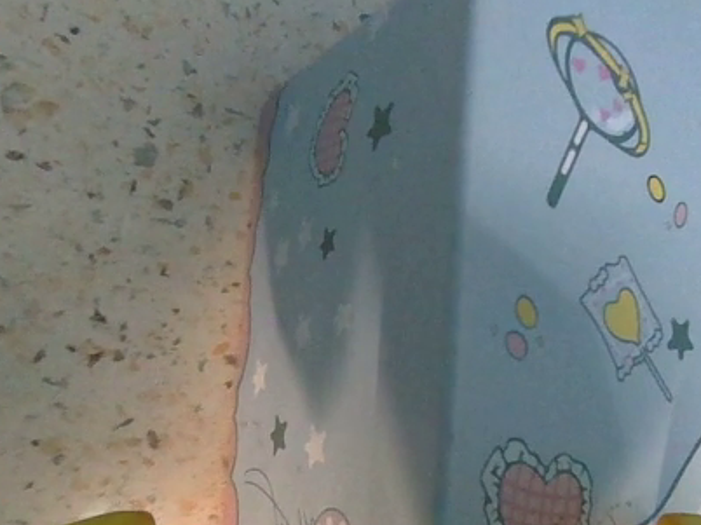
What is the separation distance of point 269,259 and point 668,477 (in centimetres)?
7.8

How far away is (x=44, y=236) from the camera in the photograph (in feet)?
0.407

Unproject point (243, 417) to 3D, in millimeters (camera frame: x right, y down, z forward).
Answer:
(-21, 30, 131)

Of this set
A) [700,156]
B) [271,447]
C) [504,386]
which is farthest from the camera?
[271,447]

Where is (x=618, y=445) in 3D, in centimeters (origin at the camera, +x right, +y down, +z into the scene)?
(3.5, 2.4, 8.6)

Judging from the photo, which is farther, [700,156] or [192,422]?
[192,422]

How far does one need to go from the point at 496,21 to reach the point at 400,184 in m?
0.023

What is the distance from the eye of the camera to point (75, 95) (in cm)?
12.9

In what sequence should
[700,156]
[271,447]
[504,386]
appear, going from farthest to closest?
1. [271,447]
2. [700,156]
3. [504,386]

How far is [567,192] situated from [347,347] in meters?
0.037

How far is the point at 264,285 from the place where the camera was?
0.432 feet

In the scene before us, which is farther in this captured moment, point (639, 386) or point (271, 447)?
point (271, 447)

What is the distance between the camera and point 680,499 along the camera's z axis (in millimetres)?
92

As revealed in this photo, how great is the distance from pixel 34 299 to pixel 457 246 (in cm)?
8.2

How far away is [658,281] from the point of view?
0.300ft

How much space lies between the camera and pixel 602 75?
3.49 inches

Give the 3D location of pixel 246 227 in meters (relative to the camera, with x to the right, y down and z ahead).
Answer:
(-0.021, -0.007, 0.142)

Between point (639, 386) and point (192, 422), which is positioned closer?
point (639, 386)

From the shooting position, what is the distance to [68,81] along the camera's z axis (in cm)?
12.9

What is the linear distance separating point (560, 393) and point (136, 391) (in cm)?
8.2

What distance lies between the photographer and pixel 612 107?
89 millimetres

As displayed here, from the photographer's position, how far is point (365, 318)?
0.093 metres

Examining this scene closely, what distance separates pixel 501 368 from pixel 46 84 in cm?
9.8
